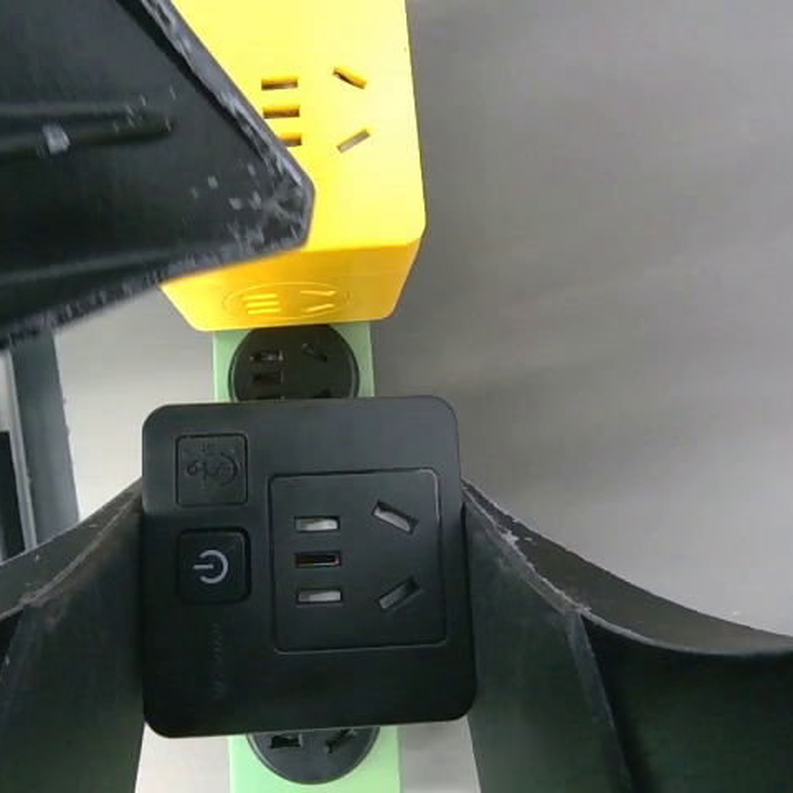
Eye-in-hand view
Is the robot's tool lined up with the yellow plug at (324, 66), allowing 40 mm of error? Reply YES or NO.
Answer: NO.
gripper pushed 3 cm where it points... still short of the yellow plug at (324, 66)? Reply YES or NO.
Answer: YES.
